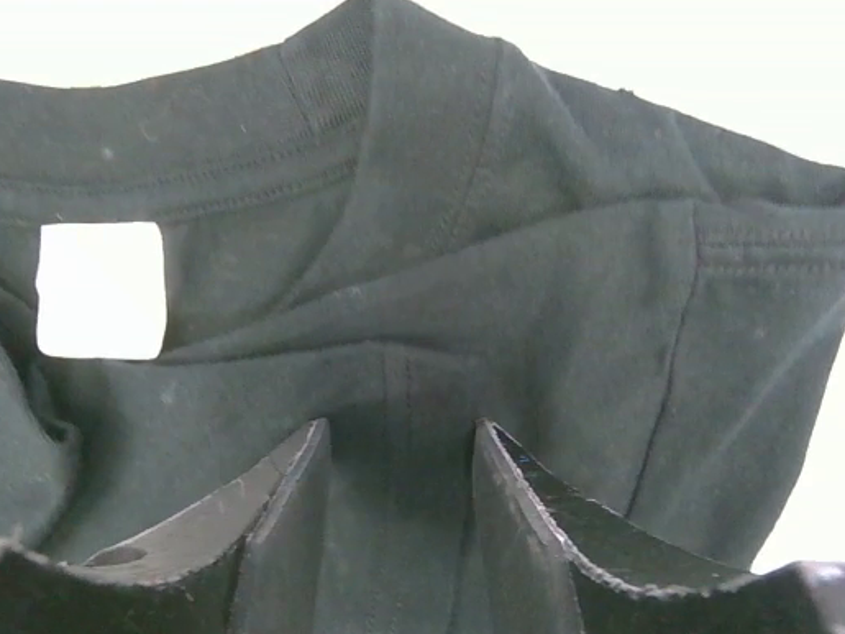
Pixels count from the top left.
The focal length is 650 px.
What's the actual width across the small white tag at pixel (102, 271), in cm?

In reality, the small white tag at pixel (102, 271) is 3.1 centimetres wide.

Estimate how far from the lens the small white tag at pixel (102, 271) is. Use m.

The camera is separated from the small white tag at pixel (102, 271) by 0.153 metres.

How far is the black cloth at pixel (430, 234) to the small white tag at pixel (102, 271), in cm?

The estimated distance from the small white tag at pixel (102, 271) to the black cloth at pixel (430, 234) is 7.8 centimetres.

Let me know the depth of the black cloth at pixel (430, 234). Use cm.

The black cloth at pixel (430, 234) is at a depth of 14.8 centimetres.

